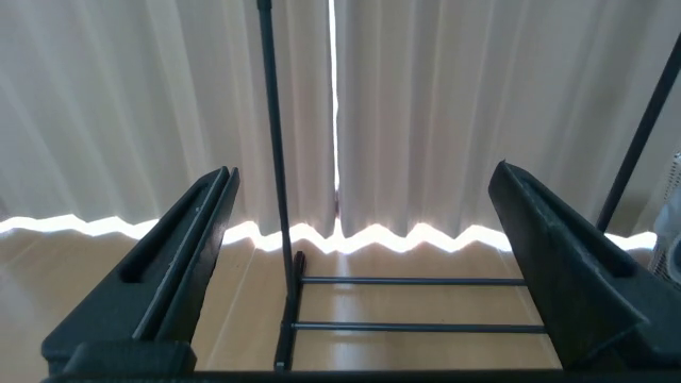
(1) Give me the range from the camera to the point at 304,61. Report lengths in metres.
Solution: approximately 0.913 meters
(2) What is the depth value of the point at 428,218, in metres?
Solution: approximately 1.133 meters
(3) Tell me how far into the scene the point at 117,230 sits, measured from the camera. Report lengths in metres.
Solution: approximately 1.237 meters
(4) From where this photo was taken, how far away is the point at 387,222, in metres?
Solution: approximately 1.145 meters
